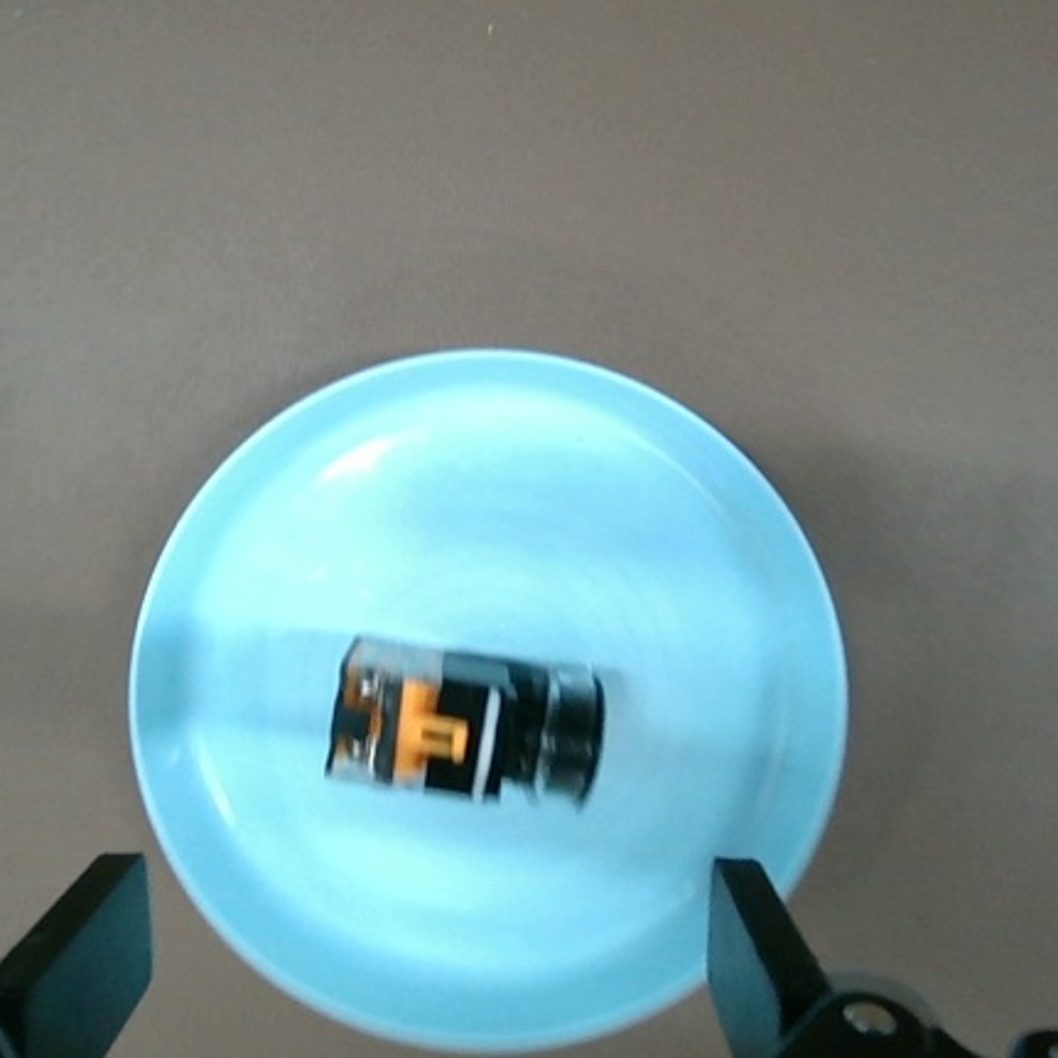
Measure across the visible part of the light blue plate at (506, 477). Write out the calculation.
Physical size ≈ 18.8 cm
Edge pixels: (238, 953), (733, 445)
Size in the image = sqrt((733 - 238)^2 + (953 - 445)^2) = 709 px
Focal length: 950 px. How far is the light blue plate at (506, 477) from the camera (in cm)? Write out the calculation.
Distance = focal length * physical size / size in the image = 950 * 18.8 / 709 = 25.2 cm
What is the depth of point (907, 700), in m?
0.265
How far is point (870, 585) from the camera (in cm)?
26.2
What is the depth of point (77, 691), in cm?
26.5
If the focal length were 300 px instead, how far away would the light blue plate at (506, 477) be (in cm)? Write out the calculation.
Distance = focal length * physical size / size in the image = 300 * 18.8 / 709 = 8.0 cm
